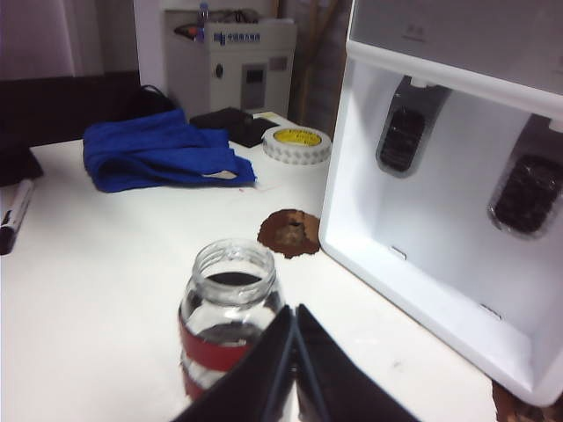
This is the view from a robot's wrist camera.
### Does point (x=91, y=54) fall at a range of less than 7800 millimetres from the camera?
Yes

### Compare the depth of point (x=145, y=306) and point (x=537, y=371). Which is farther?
Point (x=145, y=306)

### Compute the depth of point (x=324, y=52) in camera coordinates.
1853 millimetres

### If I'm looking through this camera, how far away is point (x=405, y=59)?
271 millimetres

